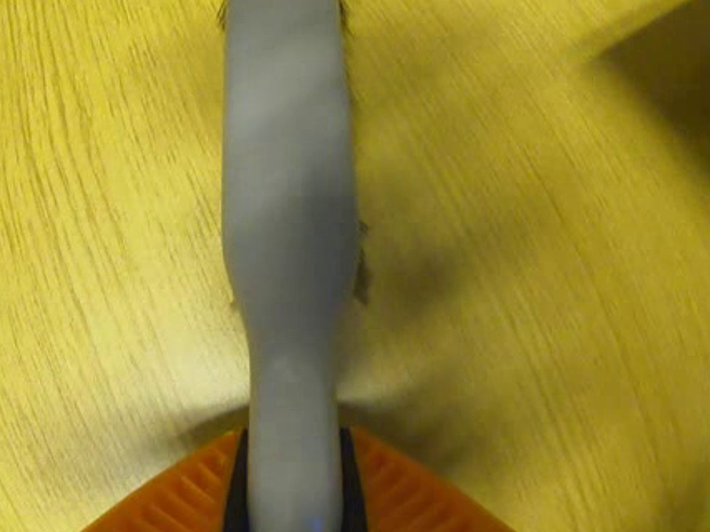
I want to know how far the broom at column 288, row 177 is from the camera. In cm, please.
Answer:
11.5 cm
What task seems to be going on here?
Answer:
The gripper seems to be holding a grey brush-like tool over a wood-grain surface, perhaps to sweep it.
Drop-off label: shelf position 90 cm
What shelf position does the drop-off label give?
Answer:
90 cm
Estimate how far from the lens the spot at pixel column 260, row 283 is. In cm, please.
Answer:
11.2 cm
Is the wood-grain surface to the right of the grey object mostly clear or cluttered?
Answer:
Mostly clear
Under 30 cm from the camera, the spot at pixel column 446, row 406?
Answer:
Yes
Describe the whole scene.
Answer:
A long grey object with a few dark bristles showing at its edges runs from the bottom of the view up to the top. Orange ribbed gripper fingers are on either side of it at the bottom. Below is a yellowish wood-grain surface with soft shadows and a dark blurred area in the top right corner.
